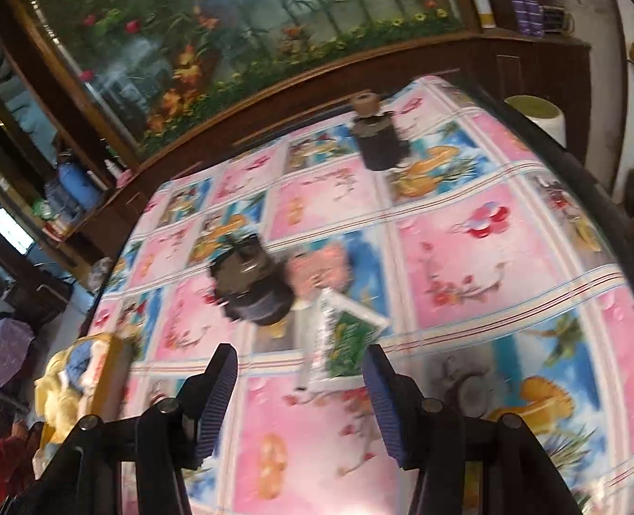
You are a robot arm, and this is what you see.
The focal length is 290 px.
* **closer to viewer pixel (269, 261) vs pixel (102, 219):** pixel (269, 261)
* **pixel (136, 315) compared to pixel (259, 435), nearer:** pixel (259, 435)
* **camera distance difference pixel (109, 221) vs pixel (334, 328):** 111.9 cm
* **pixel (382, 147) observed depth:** 33.0 cm
